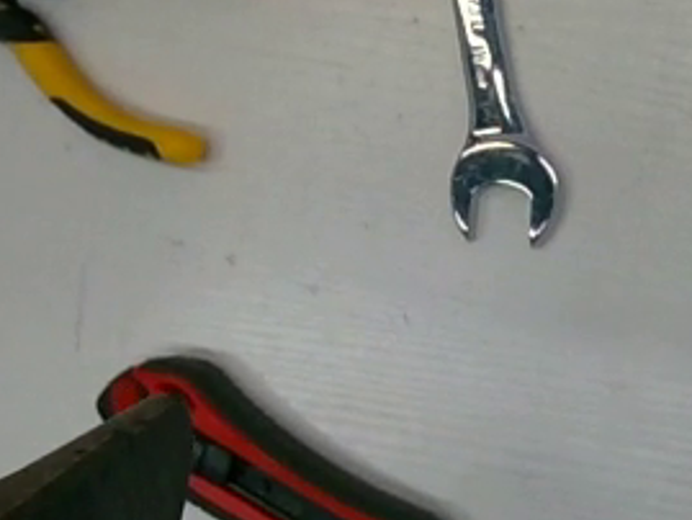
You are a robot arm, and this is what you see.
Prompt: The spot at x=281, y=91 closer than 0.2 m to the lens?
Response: No.

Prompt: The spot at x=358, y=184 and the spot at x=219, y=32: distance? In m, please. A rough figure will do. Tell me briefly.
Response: The straight-line distance between the spot at x=358, y=184 and the spot at x=219, y=32 is 0.07 m.

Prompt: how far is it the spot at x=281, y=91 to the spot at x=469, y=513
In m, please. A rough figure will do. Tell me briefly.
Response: The Euclidean distance from the spot at x=281, y=91 to the spot at x=469, y=513 measures 0.15 m.

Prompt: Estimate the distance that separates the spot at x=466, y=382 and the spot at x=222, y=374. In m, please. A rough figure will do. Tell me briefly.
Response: Taking depth into account, the spot at x=466, y=382 and the spot at x=222, y=374 are 0.09 m apart.

